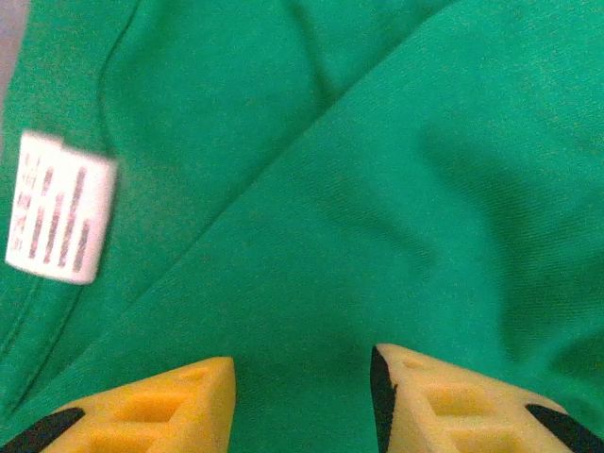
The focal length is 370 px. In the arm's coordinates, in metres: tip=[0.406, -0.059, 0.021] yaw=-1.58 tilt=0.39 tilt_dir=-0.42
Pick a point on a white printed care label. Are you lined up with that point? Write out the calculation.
White printed care label: pixel (58, 206)
Going straight down, the gripper lands at: (299, 357)
Gap right in the picture ≈ -0.057 m
Gap up in the picture ≈ 0.041 m
Picture right, in the arm's axes = (cos(yaw), sin(yaw)) = (cos(-1.58), sin(-1.58)) = (-0.009, -1.000)
Picture up, in the arm's axes = (-sin(yaw), cos(yaw)) = (1.000, -0.009)
Move = gap right · picture right + gap up · picture up = -0.057 · (-0.009, -1.000) + 0.041 · (1.000, -0.009) = (0.042, 0.057) m
Goal = tip + move = (0.406, -0.059) + (0.042, 0.057) = (0.448, -0.002) m
Length of the move = √(0.042² + 0.057²) = 0.071 m
Lined up (within 0.02 m)? 0.071 ≥ 0.02, so no
